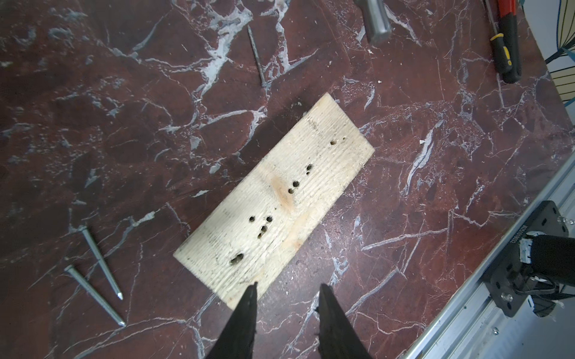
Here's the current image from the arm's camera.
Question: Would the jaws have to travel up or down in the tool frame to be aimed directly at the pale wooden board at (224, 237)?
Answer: Down.

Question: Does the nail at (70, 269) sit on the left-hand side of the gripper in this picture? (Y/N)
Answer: Y.

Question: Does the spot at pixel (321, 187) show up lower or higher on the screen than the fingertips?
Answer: Higher.

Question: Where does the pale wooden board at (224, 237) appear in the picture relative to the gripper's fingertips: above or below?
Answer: Above.

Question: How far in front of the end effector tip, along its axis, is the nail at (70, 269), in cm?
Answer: ~5.8 cm.

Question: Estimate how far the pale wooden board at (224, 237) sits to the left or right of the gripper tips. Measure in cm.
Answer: Left 5.3 cm.

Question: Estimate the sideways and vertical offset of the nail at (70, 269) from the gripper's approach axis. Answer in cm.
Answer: Left 18.4 cm, down 5.4 cm.

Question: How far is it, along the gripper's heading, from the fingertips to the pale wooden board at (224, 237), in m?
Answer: ~0.071 m.

